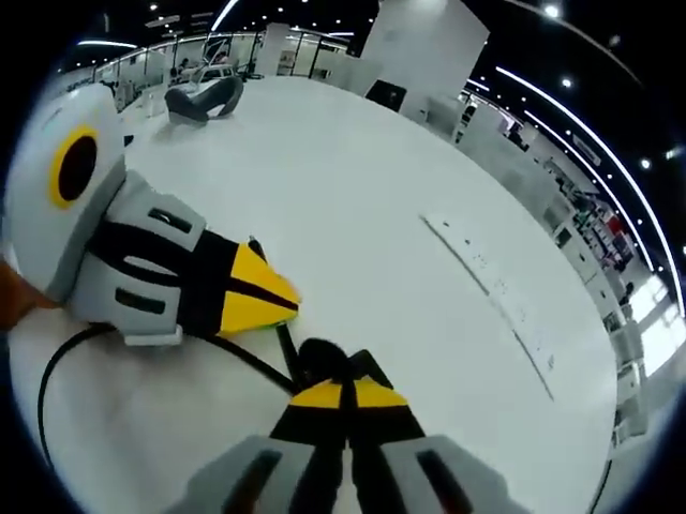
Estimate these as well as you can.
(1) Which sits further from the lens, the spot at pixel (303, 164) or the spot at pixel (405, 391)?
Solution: the spot at pixel (303, 164)
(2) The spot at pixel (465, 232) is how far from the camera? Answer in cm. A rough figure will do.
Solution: 27cm
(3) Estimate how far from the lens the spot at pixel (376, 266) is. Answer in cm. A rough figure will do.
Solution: 19cm
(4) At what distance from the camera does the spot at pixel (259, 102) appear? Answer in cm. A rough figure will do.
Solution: 44cm
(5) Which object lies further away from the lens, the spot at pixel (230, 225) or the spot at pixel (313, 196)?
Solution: the spot at pixel (313, 196)
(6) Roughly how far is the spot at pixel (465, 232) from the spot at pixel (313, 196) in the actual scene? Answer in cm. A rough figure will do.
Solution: 20cm
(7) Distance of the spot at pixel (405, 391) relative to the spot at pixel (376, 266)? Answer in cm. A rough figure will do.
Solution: 10cm
